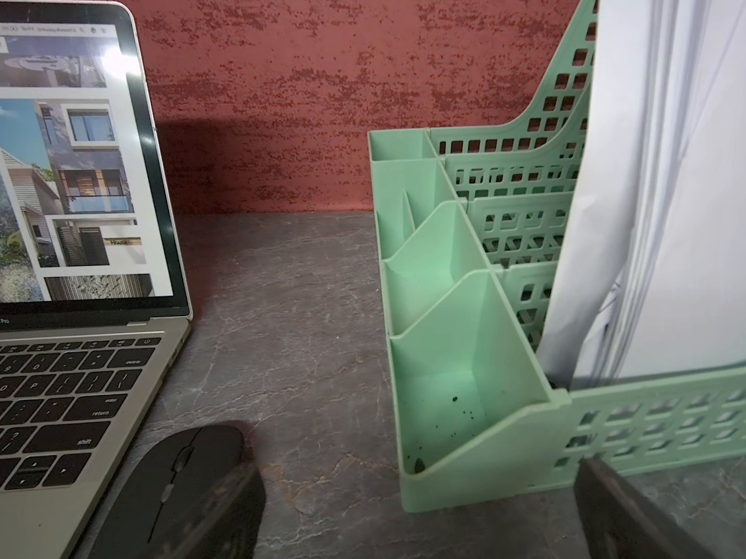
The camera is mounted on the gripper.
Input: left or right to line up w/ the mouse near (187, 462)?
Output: Left.
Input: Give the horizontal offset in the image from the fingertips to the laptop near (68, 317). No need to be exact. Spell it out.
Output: Eleven inches left.
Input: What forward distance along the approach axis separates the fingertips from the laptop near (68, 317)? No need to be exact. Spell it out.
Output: Seven inches.
